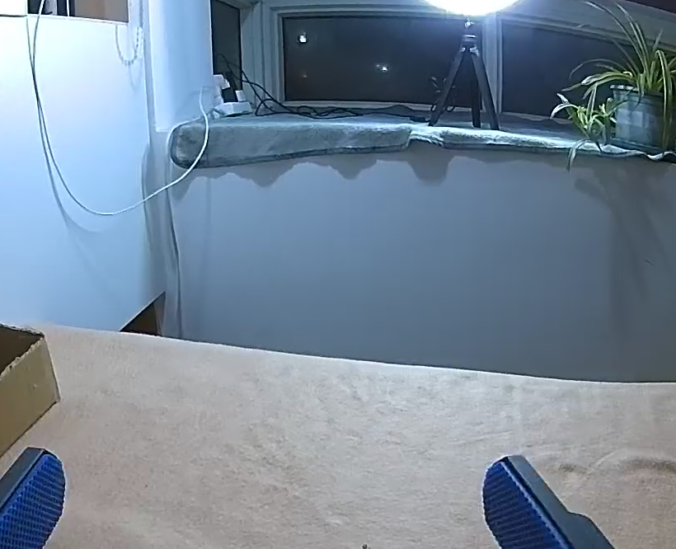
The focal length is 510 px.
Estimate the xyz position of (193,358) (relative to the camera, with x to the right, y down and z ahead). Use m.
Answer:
(-0.141, 0.083, 0.479)

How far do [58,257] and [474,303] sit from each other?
0.685m

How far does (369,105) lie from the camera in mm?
1571

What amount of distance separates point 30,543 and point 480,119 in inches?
36.02

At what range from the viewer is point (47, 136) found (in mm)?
589

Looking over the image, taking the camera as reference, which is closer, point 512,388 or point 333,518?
point 333,518

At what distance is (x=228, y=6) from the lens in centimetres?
132.7

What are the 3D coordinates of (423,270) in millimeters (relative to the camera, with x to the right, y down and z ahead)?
(149, -8, 879)

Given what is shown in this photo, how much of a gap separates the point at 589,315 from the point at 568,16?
3.441 ft

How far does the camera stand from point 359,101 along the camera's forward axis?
1.571 m

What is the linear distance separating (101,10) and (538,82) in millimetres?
1257

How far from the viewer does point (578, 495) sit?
0.315 meters

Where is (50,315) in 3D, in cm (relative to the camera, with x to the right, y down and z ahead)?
(-40.0, 5.3, 62.8)

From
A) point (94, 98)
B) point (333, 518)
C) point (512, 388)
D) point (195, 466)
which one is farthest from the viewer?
point (94, 98)

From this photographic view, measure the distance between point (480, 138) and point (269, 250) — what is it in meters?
0.420

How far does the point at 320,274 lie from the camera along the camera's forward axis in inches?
35.77

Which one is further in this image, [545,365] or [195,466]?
[545,365]

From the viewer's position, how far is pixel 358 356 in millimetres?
945

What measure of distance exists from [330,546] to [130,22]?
0.869 metres

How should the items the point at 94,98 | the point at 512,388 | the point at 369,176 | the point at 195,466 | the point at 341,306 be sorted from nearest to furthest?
the point at 195,466
the point at 512,388
the point at 94,98
the point at 369,176
the point at 341,306

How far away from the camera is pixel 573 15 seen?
1.342 metres

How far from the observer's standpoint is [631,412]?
40.6cm
